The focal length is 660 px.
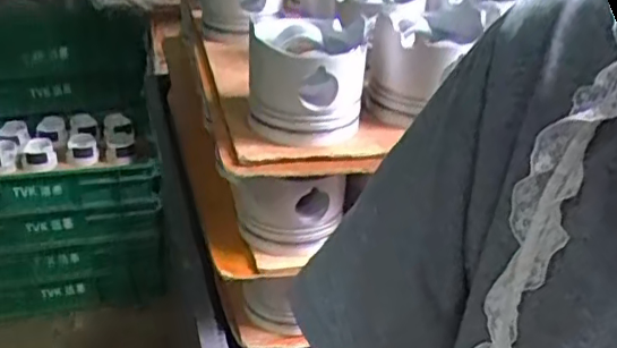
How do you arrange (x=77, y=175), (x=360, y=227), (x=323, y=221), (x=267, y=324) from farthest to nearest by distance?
(x=77, y=175) → (x=267, y=324) → (x=323, y=221) → (x=360, y=227)

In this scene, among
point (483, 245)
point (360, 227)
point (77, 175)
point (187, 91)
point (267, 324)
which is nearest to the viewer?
point (483, 245)

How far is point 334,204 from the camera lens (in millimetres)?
539

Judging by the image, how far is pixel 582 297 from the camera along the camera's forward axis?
214 millimetres

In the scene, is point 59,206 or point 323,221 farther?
point 59,206

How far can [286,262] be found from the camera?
0.54m

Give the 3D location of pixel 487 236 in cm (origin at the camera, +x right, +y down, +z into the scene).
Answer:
(6.6, 2.3, 24.4)

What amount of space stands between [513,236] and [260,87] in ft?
1.04

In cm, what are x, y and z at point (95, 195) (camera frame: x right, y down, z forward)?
(-47.1, 4.8, 145.7)

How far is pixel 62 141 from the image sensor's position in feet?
4.84

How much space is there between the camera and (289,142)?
505 mm

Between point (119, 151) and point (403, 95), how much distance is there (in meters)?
1.05

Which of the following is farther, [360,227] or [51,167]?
[51,167]

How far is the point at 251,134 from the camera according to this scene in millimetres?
515

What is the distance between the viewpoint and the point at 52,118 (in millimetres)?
1531

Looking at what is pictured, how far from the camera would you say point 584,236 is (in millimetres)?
218

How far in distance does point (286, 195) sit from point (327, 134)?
59 mm

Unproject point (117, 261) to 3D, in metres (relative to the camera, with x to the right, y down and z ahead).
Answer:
(-0.459, 0.209, 1.580)

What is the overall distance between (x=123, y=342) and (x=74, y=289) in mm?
394

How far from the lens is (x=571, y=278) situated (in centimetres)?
21.8

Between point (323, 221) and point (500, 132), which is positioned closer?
point (500, 132)

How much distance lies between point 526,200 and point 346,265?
0.12 m

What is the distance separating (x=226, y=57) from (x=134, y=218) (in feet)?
3.19
